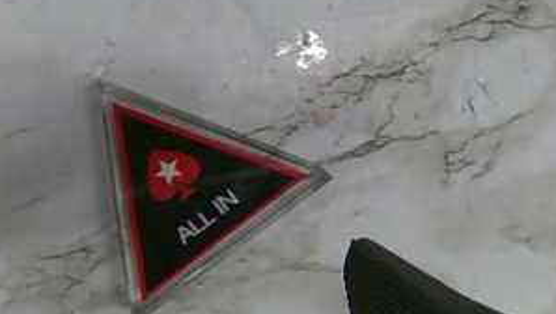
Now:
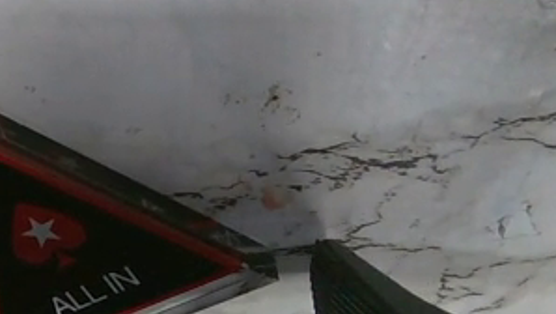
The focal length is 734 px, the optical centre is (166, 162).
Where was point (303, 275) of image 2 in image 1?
[352, 174]
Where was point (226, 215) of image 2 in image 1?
[293, 139]
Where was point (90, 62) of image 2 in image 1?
[189, 43]
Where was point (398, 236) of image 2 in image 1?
[408, 129]
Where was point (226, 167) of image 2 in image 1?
[286, 101]
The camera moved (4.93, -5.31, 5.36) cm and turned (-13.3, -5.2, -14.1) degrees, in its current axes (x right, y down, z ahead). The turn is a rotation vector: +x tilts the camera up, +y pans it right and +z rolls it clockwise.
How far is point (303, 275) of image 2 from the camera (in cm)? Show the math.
Same point in image 1: (352, 174)
Lens distortion: small
Corrected for the turn = (352, 174) rotated by (13.3, 5.2, 14.1) degrees = (440, 57)
Disparity in y = 57 - 275 = -218 px
Pixels from centre = 57 - 162 = -105 px
Depth = (focal length · move down - pixels from centre · move ahead) / disparity = (734 · (-5.31) - (-105) · 5.36) / (-218) = (-3897.54 - (-562.8)) / (-218) = -3334.74 / (-218) = 15.3 cm
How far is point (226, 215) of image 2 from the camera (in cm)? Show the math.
Same point in image 1: (293, 139)
Lens distortion: small
Corrected for the turn = (293, 139) rotated by (13.3, 5.2, 14.1) degrees = (391, 6)
Disparity in y = 6 - 215 = -209 px
Pixels from centre = 6 - 162 = -156 px
Depth = (focal length · move down - pixels from centre · move ahead) / disparity = (734 · (-5.31) - (-156) · 5.36) / (-209) = (-3897.54 - (-836.16)) / (-209) = -3061.38 / (-209) = 14.6 cm
